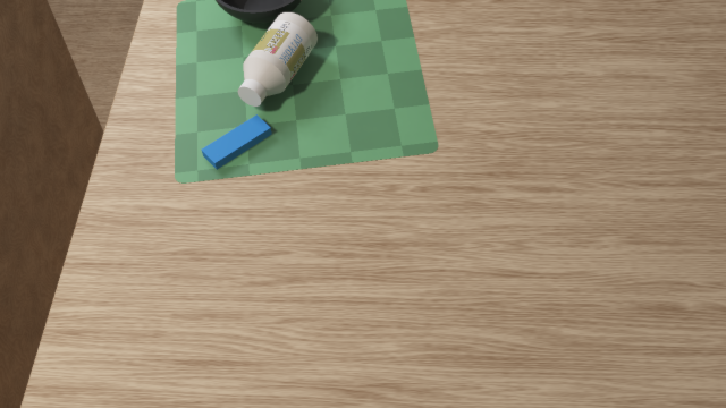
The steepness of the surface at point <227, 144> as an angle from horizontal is 0 deg.
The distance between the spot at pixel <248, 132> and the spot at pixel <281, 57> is 9.5 cm.
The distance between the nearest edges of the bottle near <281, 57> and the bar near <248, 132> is 1.0 cm.
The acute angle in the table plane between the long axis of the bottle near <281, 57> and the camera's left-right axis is 65 deg.
